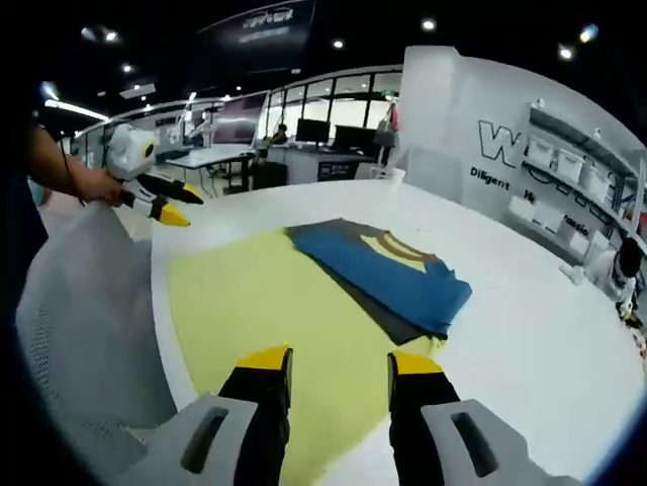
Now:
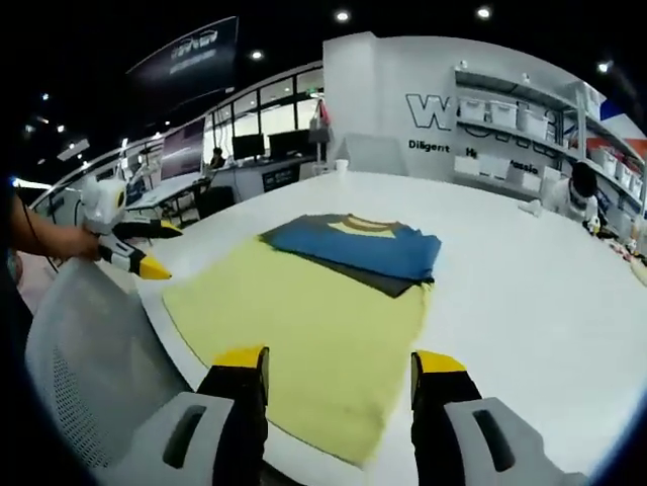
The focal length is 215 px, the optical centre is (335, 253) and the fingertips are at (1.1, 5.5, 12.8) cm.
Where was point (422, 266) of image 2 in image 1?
[440, 317]
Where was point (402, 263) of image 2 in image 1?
[421, 306]
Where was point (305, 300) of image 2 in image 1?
[302, 315]
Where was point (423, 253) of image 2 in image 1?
[447, 301]
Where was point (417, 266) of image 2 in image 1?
[434, 315]
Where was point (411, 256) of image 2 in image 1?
[434, 301]
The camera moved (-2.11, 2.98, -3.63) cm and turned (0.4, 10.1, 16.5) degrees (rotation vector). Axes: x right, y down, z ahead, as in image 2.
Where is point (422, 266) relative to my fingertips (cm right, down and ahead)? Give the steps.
Match in image 1: (440, 317)
Lens distortion: too large to triangulate
Depth by eye ≈ 31.1 cm
Right of the camera ≈ 13.3 cm
Down from the camera ≈ 2.1 cm
Offset = (right, down, depth) - fingertips = (13.3, 2.1, 31.1) - (1.1, 5.5, 12.8) = (12.2, -3.4, 18.3) cm
Between the fingers? no
